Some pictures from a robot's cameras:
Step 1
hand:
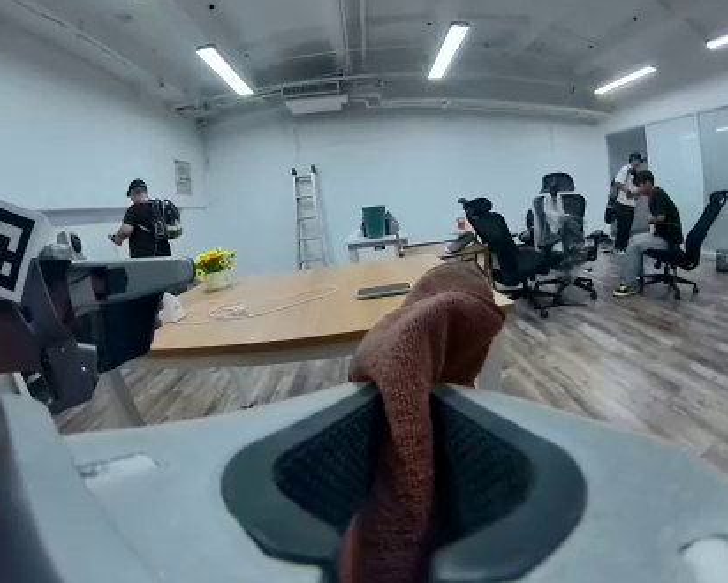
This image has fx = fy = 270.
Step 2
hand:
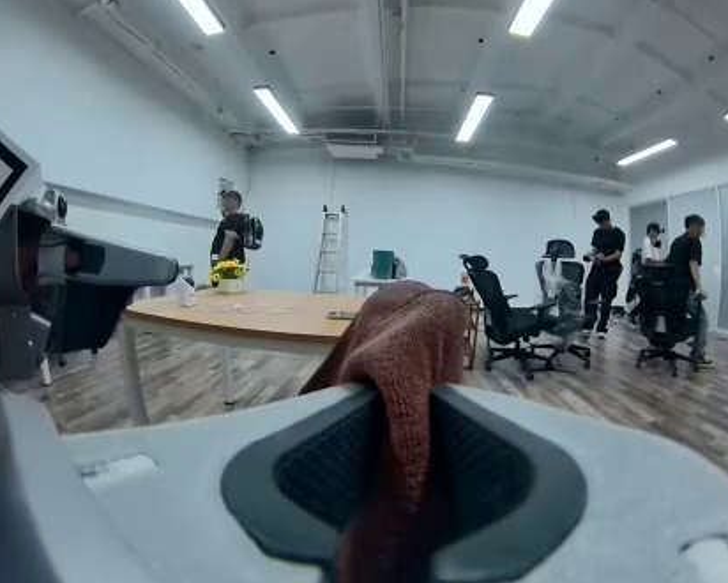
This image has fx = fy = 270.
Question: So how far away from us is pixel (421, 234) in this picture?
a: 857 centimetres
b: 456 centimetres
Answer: b

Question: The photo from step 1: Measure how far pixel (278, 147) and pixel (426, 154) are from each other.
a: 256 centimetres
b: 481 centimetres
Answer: a

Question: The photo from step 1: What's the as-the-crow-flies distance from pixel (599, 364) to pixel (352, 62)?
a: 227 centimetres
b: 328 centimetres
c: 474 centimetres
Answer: c

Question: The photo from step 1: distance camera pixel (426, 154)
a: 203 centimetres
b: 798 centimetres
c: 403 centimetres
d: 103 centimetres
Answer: c

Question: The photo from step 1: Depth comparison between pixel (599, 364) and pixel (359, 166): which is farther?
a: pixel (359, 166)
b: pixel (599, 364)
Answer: a

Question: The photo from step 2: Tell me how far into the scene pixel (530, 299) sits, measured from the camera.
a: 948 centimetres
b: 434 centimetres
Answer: b

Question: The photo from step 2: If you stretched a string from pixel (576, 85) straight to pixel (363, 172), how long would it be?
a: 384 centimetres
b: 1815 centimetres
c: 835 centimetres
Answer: a

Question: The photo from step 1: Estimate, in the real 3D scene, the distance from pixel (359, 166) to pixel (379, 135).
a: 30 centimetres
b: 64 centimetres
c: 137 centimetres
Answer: b

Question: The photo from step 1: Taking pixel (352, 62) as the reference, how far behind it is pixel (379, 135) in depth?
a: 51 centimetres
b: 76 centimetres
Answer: b

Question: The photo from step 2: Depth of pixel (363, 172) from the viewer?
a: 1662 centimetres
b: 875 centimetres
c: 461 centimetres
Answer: c

